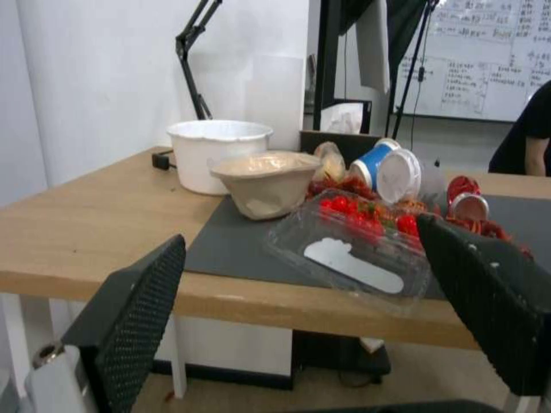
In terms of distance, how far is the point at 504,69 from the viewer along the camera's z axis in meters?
2.39

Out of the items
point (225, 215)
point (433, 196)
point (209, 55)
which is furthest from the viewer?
point (209, 55)

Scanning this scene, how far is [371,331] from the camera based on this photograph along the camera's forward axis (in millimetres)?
293

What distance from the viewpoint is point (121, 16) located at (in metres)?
0.85

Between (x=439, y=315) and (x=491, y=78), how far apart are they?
9.488 ft

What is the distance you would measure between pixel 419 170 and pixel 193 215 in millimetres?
402

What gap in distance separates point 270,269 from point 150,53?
780mm

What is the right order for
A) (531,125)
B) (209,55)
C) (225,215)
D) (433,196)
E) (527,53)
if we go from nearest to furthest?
(225,215) → (433,196) → (209,55) → (531,125) → (527,53)

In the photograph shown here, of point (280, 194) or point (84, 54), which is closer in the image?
point (280, 194)

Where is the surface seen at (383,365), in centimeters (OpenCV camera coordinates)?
(46.1, 49.8, 118.7)

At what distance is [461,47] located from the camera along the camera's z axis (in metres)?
2.37

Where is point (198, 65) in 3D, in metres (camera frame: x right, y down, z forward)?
(-0.241, -0.339, 0.874)

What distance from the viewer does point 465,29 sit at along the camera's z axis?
2.34m

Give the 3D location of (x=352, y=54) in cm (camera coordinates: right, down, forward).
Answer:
(70.6, -106.5, 254.2)

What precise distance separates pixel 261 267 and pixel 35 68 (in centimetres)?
104.0

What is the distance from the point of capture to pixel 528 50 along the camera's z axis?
92.51 inches

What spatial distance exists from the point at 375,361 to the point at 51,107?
1.43 meters

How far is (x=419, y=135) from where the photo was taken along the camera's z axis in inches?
112.42

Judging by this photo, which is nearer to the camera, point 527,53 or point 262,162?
point 262,162

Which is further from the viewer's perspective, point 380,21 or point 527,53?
point 527,53

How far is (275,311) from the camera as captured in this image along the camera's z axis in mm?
298

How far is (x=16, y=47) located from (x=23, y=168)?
0.912 ft

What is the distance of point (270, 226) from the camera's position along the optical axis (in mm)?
448
